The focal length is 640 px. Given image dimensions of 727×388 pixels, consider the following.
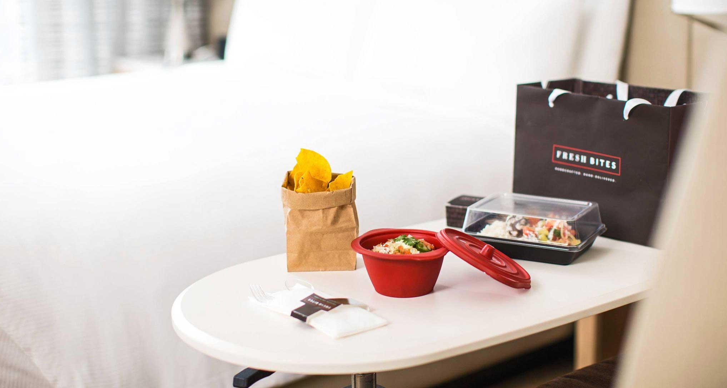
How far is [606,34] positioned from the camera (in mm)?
1744

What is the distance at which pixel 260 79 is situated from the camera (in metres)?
2.25

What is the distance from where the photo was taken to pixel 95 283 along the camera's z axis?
107 centimetres

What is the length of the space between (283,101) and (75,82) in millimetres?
904

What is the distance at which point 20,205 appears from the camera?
3.63 ft

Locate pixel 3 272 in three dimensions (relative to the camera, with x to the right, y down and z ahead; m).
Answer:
(-0.58, 0.13, 1.03)

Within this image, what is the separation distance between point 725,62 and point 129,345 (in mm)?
992

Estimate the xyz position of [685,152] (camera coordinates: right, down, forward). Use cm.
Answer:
(22, -3, 44)

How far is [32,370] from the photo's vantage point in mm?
974

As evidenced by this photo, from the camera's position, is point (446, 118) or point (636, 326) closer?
point (636, 326)

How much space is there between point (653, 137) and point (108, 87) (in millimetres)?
1721

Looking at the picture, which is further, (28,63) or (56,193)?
(28,63)

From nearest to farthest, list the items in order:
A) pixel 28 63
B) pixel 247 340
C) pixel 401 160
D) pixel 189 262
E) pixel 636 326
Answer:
pixel 636 326 < pixel 247 340 < pixel 189 262 < pixel 401 160 < pixel 28 63

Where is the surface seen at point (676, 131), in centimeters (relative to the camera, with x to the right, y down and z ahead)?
(50, -10, 102)

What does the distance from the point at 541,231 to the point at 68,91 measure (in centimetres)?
165

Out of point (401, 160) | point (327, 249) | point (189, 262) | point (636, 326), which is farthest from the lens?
point (401, 160)

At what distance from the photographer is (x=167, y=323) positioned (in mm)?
1123

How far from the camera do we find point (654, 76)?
178 cm

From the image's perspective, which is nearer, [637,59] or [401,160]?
[401,160]

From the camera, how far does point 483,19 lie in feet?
5.80

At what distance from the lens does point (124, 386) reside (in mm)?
1093

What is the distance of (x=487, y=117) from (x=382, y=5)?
58cm

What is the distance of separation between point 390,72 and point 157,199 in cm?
99
